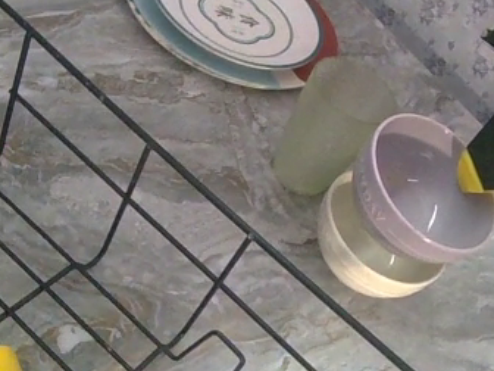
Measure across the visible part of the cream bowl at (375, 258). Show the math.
Real size ≈ 10.0 cm
Edges: (322, 202), (411, 293)
Size in the image = √((411 − 322)² + (293 − 202)²) = 127 px
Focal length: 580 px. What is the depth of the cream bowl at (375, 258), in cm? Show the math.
Depth = focal length × real size / size in the image = 580 × 10.0 / 127 = 45.7 cm
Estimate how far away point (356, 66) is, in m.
0.51
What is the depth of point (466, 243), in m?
0.42
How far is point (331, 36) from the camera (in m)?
0.71
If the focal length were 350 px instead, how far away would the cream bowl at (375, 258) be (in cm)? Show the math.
Depth = focal length × real size / size in the image = 350 × 10.0 / 127 = 27.6 cm
